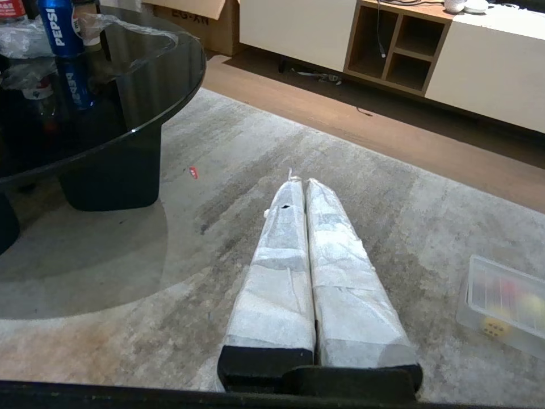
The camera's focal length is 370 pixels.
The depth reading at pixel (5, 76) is 27in.
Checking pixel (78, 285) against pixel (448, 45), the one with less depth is pixel (78, 285).
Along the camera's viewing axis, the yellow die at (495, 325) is 31in out.
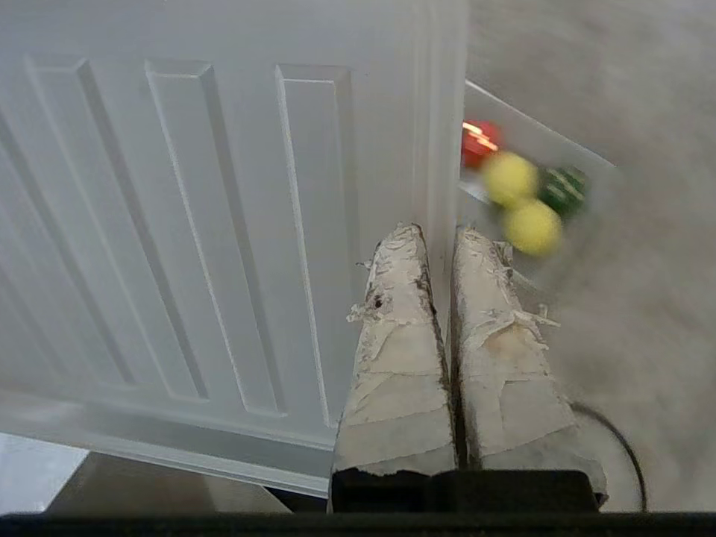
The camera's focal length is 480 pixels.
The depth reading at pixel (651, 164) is 24in.
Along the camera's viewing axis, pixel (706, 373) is 21in out.
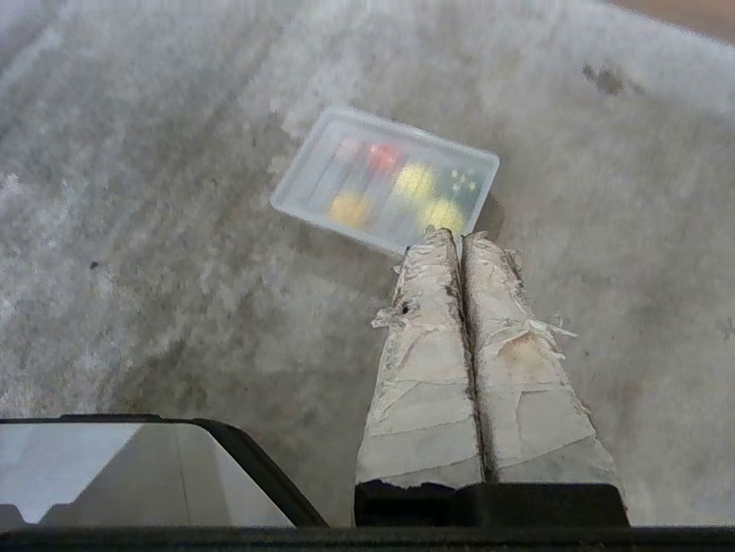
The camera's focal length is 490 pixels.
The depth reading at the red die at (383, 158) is 28in.
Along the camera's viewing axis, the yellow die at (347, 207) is 27in out.
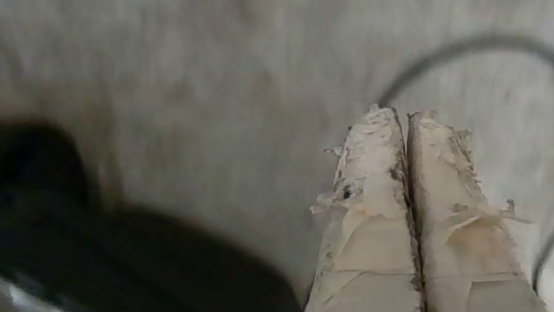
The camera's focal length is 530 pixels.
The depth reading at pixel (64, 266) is 12in.
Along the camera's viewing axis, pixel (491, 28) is 16in out.
